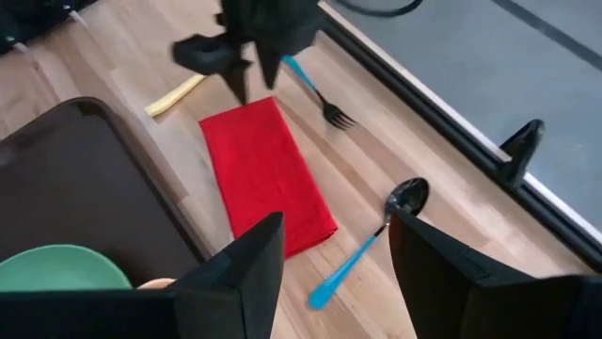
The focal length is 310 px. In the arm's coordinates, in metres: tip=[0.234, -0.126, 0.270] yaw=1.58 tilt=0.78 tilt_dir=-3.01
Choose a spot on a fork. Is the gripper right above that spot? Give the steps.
Fork: pixel (335, 116)
Where the gripper would land: (345, 281)
Error right in the picture ≈ -0.004 m
Error up in the picture ≈ 0.222 m
Picture right, in the arm's axes = (cos(yaw), sin(yaw)) = (cos(1.58), sin(1.58)) = (-0.009, 1.000)
Picture up, in the arm's axes = (-sin(yaw), cos(yaw)) = (-1.000, -0.009)
Move = error right * picture right + error up * picture up = -0.004 * (-0.009, 1.000) + 0.222 * (-1.000, -0.009) = (-0.222, -0.006) m
Goal = tip + move = (0.234, -0.126) + (-0.222, -0.006) = (0.012, -0.132) m
Length of the move = sqrt((-0.222)^2 + (-0.006)^2) = 0.222 m
Lined up (within 0.02 m)? 0.222 >= 0.02, so no
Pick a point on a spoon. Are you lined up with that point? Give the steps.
Spoon: pixel (408, 196)
Where the gripper would land: (345, 281)
Error right in the picture ≈ 0.081 m
Error up in the picture ≈ 0.094 m
Picture right, in the arm's axes = (cos(yaw), sin(yaw)) = (cos(1.58), sin(1.58)) = (-0.009, 1.000)
Picture up, in the arm's axes = (-sin(yaw), cos(yaw)) = (-1.000, -0.009)
Move = error right * picture right + error up * picture up = 0.081 * (-0.009, 1.000) + 0.094 * (-1.000, -0.009) = (-0.095, 0.080) m
Goal = tip + move = (0.234, -0.126) + (-0.095, 0.080) = (0.139, -0.046) m
Length of the move = sqrt((-0.095)^2 + 0.080^2) = 0.124 m
Lined up (within 0.02 m)? 0.124 >= 0.02, so no
